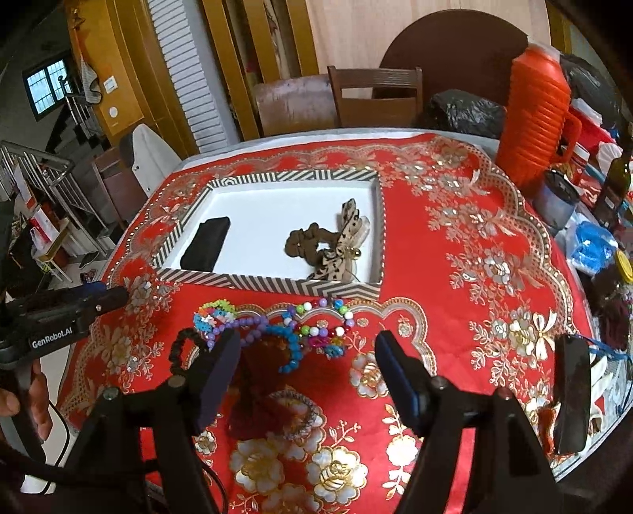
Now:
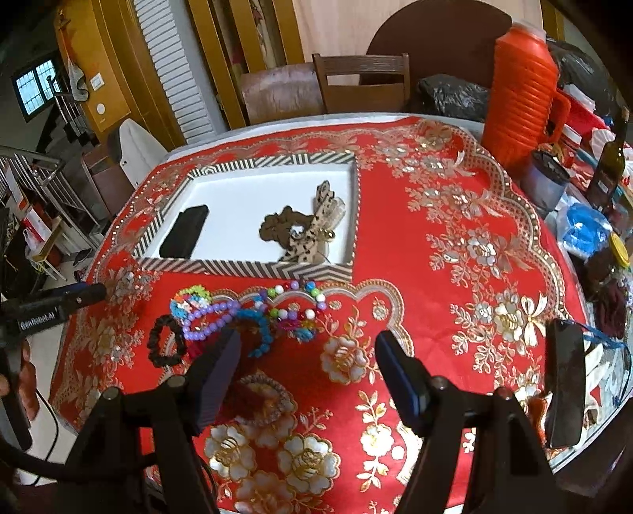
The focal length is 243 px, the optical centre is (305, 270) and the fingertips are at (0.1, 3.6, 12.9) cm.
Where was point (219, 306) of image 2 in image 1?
[245, 321]
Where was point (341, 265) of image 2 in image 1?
[370, 284]
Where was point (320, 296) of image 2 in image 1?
[348, 314]
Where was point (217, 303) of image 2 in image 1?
[243, 318]
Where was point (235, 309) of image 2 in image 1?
[264, 325]
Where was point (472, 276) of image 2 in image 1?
[489, 294]
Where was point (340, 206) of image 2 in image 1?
[365, 224]
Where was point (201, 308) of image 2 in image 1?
[226, 322]
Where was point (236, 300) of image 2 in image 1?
[263, 316]
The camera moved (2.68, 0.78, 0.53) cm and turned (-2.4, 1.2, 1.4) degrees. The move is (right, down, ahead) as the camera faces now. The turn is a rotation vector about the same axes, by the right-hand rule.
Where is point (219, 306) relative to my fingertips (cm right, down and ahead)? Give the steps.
Match in image 1: (245, 321)
Lens distortion: too large to triangulate
Depth by eye ≈ 26.9 cm
Right of the camera ≈ -10.1 cm
Down from the camera ≈ 4.2 cm
Offset = (right, down, depth) − fingertips = (-10.1, 4.2, 26.9) − (0.1, 3.6, 12.9) = (-10.2, 0.6, 14.0) cm
Would the fingertips close on that exact spot? no
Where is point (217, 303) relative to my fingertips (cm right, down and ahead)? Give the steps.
Match in image 1: (243, 318)
Lens distortion: too large to triangulate
Depth by eye ≈ 27.0 cm
Right of the camera ≈ -10.4 cm
Down from the camera ≈ 3.9 cm
Offset = (right, down, depth) − fingertips = (-10.4, 3.9, 27.0) − (0.1, 3.6, 12.9) = (-10.5, 0.3, 14.1) cm
Would the fingertips close on that exact spot? no
